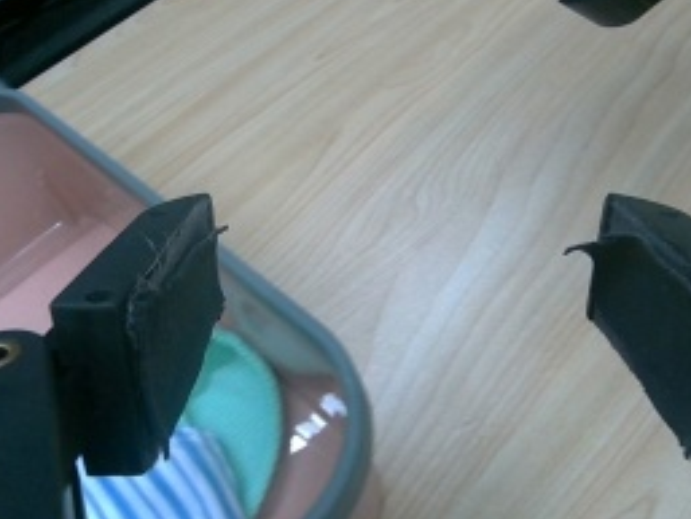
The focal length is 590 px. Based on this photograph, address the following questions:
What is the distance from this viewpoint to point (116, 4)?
1.86 metres

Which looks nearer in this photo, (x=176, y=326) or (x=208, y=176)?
(x=176, y=326)

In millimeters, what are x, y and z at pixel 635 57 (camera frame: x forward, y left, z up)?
(328, -168, 117)

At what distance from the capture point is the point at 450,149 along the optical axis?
318mm

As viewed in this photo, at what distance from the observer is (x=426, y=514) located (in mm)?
217

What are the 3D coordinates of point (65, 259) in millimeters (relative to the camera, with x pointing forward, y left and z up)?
(323, 152, 0)

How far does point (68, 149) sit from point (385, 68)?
198 mm

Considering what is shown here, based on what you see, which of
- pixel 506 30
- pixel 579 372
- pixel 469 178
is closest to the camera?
pixel 579 372

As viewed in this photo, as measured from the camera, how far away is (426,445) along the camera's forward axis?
23.1 centimetres

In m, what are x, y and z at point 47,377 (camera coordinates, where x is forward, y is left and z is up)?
(0.066, 0.033, -0.013)

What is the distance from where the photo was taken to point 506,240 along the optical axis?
0.28m

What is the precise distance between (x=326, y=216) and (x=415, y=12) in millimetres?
182

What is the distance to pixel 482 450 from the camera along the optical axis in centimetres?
22.6

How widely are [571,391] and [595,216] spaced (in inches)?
3.52

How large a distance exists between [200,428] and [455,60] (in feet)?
0.85

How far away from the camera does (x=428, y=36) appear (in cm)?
37.8

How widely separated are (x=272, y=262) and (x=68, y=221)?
0.419ft

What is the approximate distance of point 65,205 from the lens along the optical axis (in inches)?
12.97

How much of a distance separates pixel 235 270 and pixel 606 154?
20.8 centimetres

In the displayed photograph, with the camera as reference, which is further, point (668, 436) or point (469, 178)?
point (469, 178)

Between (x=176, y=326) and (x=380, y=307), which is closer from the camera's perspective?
(x=176, y=326)

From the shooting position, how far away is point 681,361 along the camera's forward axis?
0.08 metres

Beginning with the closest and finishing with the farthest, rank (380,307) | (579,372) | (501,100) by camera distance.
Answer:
(579,372) → (380,307) → (501,100)
